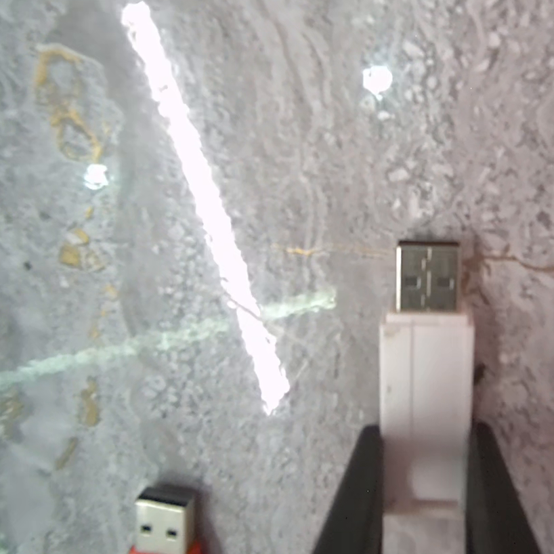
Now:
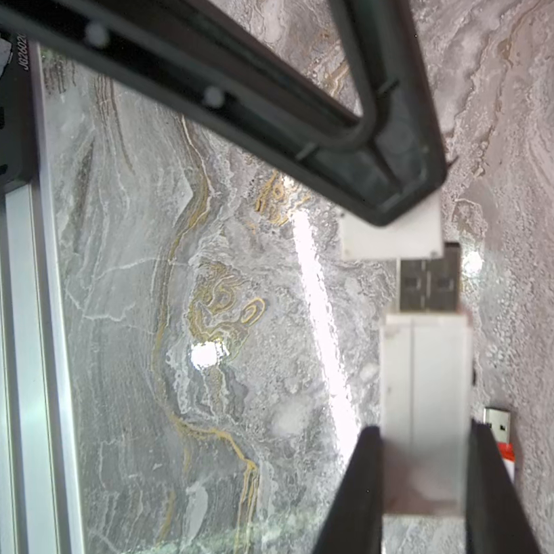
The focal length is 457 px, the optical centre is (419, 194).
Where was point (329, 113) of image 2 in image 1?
moved
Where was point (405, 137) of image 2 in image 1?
moved
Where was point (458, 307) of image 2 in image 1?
moved
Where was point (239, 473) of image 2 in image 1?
out of view
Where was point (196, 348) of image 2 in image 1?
out of view
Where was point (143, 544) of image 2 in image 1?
out of view
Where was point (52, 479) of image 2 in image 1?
out of view
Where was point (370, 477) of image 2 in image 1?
on the gripper
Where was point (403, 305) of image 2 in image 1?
moved
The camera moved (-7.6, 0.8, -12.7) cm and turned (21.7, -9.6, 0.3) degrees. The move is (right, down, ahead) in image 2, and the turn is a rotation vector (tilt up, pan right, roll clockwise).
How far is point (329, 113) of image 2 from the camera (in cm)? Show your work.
In image 1: it moved, so can't triangulate
Estimated depth ≈ 7.3 cm
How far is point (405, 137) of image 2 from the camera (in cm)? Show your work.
In image 1: it moved, so can't triangulate
Estimated depth ≈ 7.0 cm
